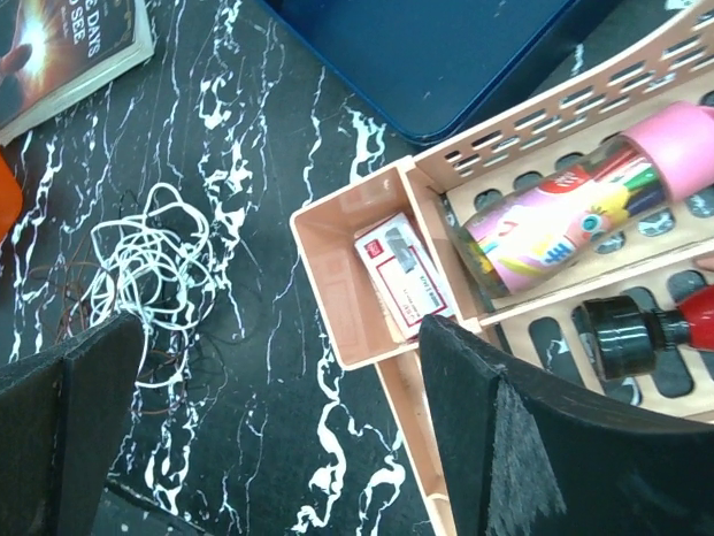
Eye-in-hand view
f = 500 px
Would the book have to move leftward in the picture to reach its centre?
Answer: No.
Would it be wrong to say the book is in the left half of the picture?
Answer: No.
